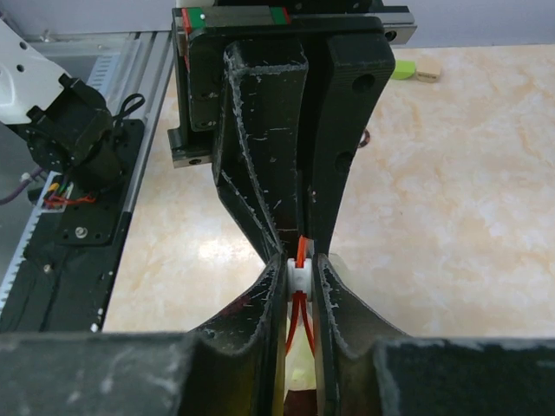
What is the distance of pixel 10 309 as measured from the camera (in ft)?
1.452

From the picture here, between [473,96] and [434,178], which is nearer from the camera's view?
[434,178]

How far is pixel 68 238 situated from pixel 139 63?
0.321 meters

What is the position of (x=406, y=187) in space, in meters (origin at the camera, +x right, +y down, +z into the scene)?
(0.164, -0.026, 0.463)

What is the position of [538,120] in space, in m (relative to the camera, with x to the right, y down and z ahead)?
(0.364, -0.123, 0.490)

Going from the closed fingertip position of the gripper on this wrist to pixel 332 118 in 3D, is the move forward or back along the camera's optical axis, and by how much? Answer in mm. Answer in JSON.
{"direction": "back", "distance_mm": 26}

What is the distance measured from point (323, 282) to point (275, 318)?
2.8cm

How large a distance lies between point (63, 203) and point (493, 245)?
0.533 metres

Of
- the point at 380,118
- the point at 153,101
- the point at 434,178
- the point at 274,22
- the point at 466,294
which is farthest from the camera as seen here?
the point at 153,101

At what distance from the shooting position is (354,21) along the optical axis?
112 mm

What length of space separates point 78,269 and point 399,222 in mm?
385

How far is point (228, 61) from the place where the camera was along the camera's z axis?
0.103 m

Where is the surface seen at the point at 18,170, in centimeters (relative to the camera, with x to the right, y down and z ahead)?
(-35.7, -5.2, 55.1)

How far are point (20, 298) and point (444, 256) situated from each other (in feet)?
1.588

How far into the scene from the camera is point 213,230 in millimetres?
469

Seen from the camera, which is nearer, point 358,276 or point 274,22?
point 274,22

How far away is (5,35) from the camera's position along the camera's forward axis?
0.354 metres

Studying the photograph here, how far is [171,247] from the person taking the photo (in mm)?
465

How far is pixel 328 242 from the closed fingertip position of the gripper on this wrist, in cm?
1.4

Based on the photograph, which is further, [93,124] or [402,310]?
[93,124]

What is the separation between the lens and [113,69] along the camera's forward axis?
2.089ft

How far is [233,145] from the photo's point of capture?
0.492ft

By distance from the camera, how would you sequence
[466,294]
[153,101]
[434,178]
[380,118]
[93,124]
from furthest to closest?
[153,101]
[380,118]
[434,178]
[93,124]
[466,294]

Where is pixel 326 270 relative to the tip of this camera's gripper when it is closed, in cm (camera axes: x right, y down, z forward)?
(0.6, -0.1, -3.0)

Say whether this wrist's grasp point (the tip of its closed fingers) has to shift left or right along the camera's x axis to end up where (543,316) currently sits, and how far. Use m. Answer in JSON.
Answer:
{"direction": "right", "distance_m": 0.269}

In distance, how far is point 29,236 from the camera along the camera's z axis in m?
0.491

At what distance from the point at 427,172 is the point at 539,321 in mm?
212
